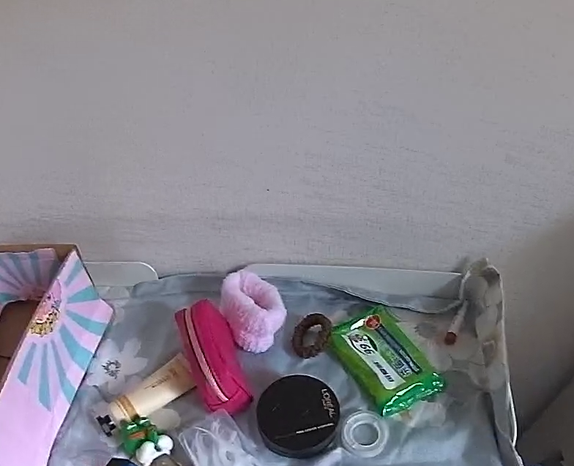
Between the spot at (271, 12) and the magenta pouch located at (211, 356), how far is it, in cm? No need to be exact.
about 27 cm
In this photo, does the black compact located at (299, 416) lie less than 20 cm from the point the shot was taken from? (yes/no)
no
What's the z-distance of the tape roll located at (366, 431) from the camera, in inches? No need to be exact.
about 14 in
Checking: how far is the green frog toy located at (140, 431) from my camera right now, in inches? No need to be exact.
about 13 in
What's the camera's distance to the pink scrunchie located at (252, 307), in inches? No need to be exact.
about 16 in
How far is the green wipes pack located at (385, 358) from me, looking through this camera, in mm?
about 389 mm
